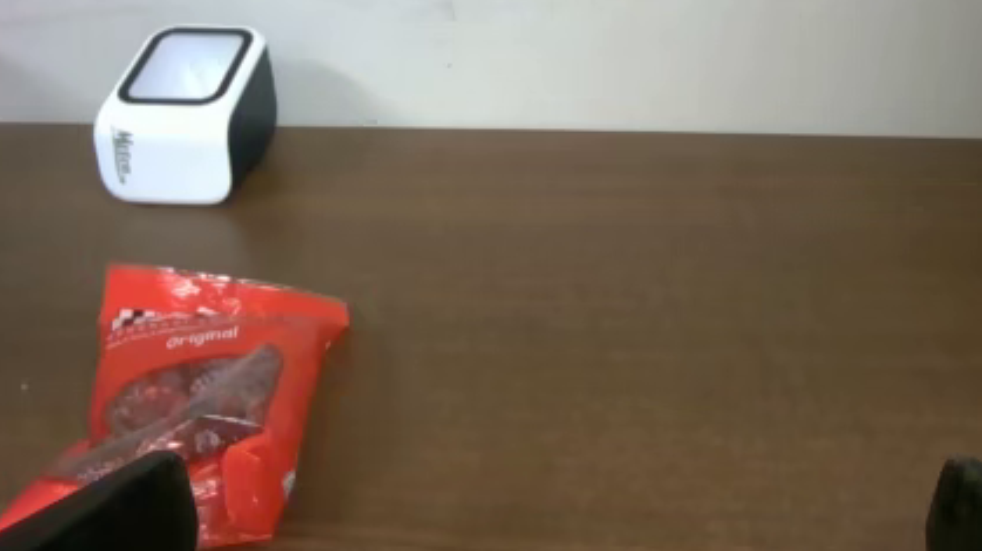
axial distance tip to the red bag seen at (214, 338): 0.207 m
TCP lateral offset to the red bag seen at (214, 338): 0.152 m to the left
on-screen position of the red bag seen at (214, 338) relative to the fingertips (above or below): above
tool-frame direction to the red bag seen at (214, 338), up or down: down
